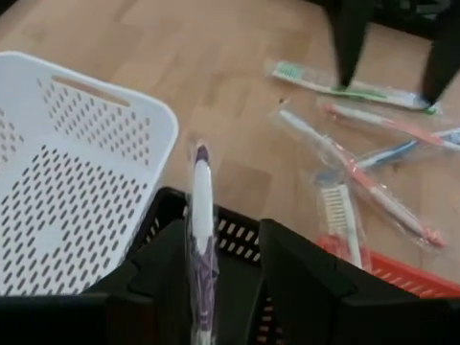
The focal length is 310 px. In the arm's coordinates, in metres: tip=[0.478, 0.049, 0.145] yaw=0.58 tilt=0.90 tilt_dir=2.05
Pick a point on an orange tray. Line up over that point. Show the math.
Orange tray: at (410, 278)
Where the gripper would land: (184, 298)
Error right in the picture ~ 0.144 m
Error up in the picture ~ 0.006 m
Picture right, in the arm's axes = (cos(yaw), sin(yaw)) = (cos(0.58), sin(0.58)) = (0.836, 0.548)
Picture up, in the arm's axes = (-sin(yaw), cos(yaw)) = (-0.548, 0.836)
Move = error right * picture right + error up * picture up = 0.144 * (0.836, 0.548) + 0.006 * (-0.548, 0.836) = (0.117, 0.084) m
New position = tip + move = (0.478, 0.049) + (0.117, 0.084) = (0.595, 0.133) m
Length of the move = sqrt(0.117**2 + 0.084**2) = 0.144 m
Lined up already (within 0.02 m)? 0.144 >= 0.02, so no
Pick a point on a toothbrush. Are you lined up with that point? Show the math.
Toothbrush: at (395, 207)
Where the gripper would land: (184, 298)
Error right in the picture ~ 0.187 m
Error up in the picture ~ 0.078 m
Picture right, in the arm's axes = (cos(yaw), sin(yaw)) = (cos(0.58), sin(0.58)) = (0.836, 0.548)
Picture up, in the arm's axes = (-sin(yaw), cos(yaw)) = (-0.548, 0.836)
Move = error right * picture right + error up * picture up = 0.187 * (0.836, 0.548) + 0.078 * (-0.548, 0.836) = (0.114, 0.168) m
New position = tip + move = (0.478, 0.049) + (0.114, 0.168) = (0.592, 0.217) m
Length of the move = sqrt(0.114**2 + 0.168**2) = 0.203 m
Lined up (within 0.02 m)? 0.203 >= 0.02, so no
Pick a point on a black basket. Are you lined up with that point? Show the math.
Black basket: at (238, 226)
Where the gripper would land: (184, 298)
Error right in the picture ~ 0.034 m
Error up in the picture ~ 0.043 m
Picture right, in the arm's axes = (cos(yaw), sin(yaw)) = (cos(0.58), sin(0.58)) = (0.836, 0.548)
Picture up, in the arm's axes = (-sin(yaw), cos(yaw)) = (-0.548, 0.836)
Move = error right * picture right + error up * picture up = 0.034 * (0.836, 0.548) + 0.043 * (-0.548, 0.836) = (0.005, 0.055) m
New position = tip + move = (0.478, 0.049) + (0.005, 0.055) = (0.483, 0.104) m
Length of the move = sqrt(0.005**2 + 0.055**2) = 0.055 m
Lined up (within 0.02 m)? 0.055 >= 0.02, so no
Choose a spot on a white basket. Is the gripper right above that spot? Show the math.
White basket: at (24, 164)
Where the gripper would land: (184, 298)
Error right in the picture ~ -0.140 m
Error up in the picture ~ 0.104 m
Picture right, in the arm's axes = (cos(yaw), sin(yaw)) = (cos(0.58), sin(0.58)) = (0.836, 0.548)
Picture up, in the arm's axes = (-sin(yaw), cos(yaw)) = (-0.548, 0.836)
Move = error right * picture right + error up * picture up = -0.140 * (0.836, 0.548) + 0.104 * (-0.548, 0.836) = (-0.174, 0.010) m
New position = tip + move = (0.478, 0.049) + (-0.174, 0.010) = (0.304, 0.059) m
Length of the move = sqrt((-0.174)**2 + 0.010**2) = 0.174 m
Lined up (within 0.02 m)? 0.174 >= 0.02, so no
